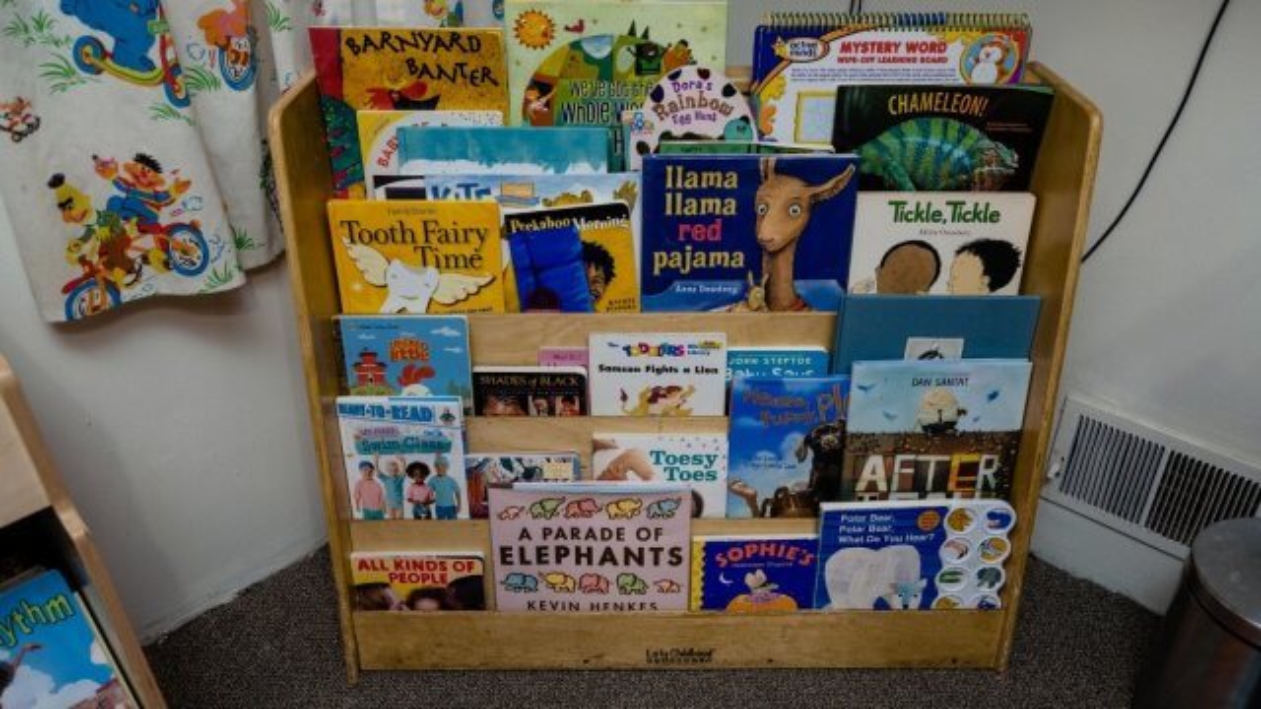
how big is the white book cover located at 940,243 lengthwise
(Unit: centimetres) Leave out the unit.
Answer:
21
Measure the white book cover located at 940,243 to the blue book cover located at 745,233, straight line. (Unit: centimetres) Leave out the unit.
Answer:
24
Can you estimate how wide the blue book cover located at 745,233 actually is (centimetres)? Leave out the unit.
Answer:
26
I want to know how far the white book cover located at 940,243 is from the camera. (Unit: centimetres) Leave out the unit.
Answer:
158
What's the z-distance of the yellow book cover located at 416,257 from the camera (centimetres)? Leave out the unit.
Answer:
154
